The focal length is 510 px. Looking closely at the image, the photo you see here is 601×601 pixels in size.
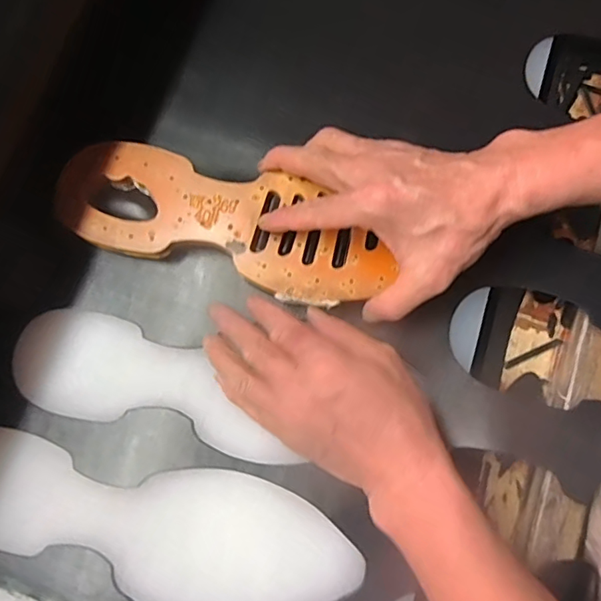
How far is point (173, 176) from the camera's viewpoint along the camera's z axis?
1.222 ft

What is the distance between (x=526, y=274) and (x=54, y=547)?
38.5cm

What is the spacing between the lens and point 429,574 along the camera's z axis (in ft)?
0.957

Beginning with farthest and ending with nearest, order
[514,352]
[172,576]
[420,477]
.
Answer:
1. [514,352]
2. [172,576]
3. [420,477]

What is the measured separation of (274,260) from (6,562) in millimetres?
276

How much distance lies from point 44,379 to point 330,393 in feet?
0.710

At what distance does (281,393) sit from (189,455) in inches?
3.46

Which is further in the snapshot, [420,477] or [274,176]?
[274,176]

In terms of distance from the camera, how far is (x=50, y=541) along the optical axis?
34.6 cm

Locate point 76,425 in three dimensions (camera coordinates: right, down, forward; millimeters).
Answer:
(-160, 89, 361)

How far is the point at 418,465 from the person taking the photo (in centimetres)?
29.2

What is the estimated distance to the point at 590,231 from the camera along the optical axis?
1.327 feet

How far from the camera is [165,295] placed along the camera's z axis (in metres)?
0.375

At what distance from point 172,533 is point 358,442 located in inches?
5.79

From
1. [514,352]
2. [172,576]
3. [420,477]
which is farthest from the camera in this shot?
[514,352]

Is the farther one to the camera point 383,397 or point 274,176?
point 274,176

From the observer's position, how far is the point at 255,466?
0.350 metres

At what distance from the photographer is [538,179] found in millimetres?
294

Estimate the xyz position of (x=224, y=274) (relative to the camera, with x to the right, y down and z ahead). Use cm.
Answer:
(-5.7, -1.9, 37.6)

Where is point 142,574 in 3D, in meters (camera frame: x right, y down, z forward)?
(-0.105, 0.182, 0.336)

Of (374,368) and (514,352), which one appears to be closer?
(374,368)

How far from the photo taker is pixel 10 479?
35.5 centimetres

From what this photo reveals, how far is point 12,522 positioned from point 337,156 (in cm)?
33.5
